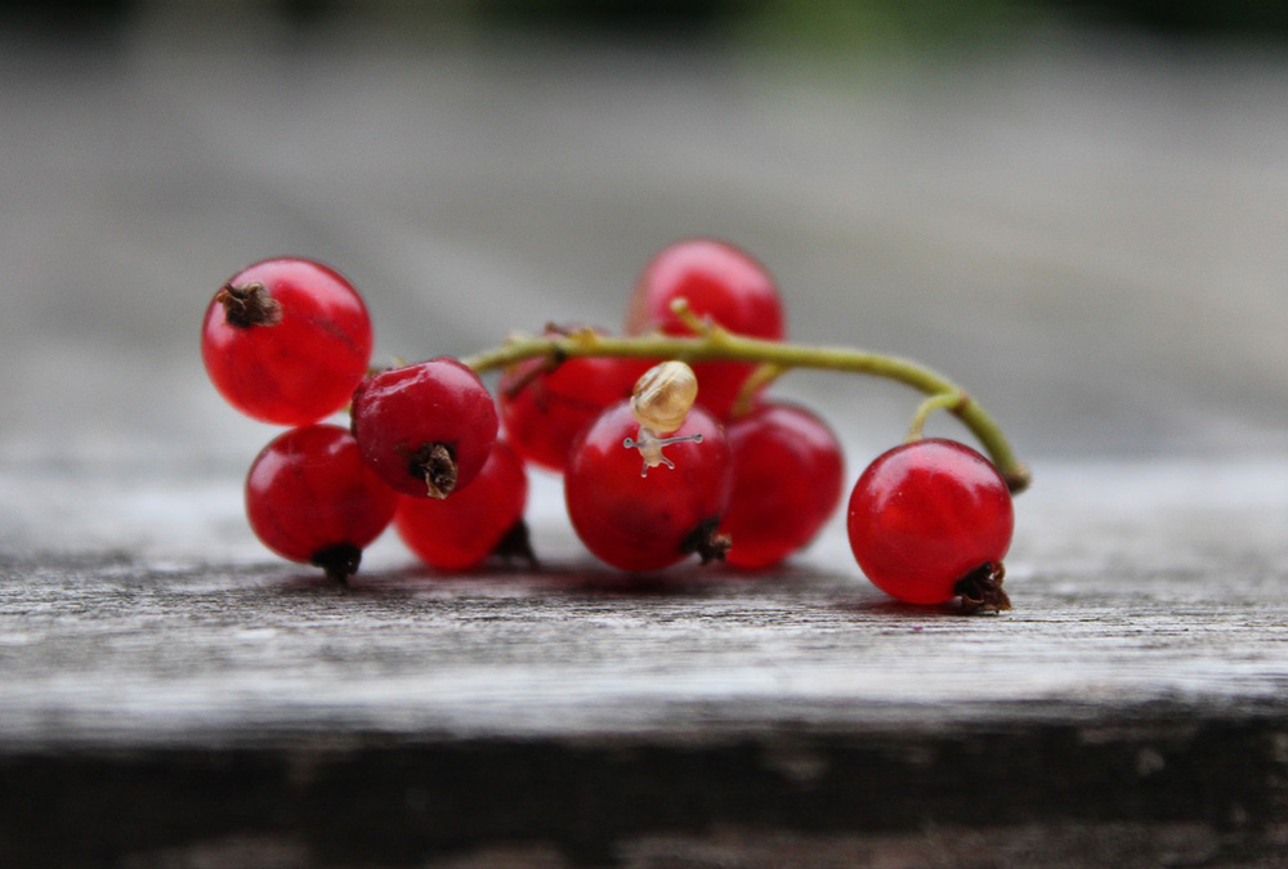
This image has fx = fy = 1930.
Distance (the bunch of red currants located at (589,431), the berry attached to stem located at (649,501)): 6 millimetres
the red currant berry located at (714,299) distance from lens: 122 millimetres
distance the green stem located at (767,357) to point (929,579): 20 millimetres
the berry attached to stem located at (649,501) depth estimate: 107 millimetres
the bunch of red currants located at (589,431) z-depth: 110 millimetres
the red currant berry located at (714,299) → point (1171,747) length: 46 millimetres
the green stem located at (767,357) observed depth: 116 millimetres
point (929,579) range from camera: 103 millimetres
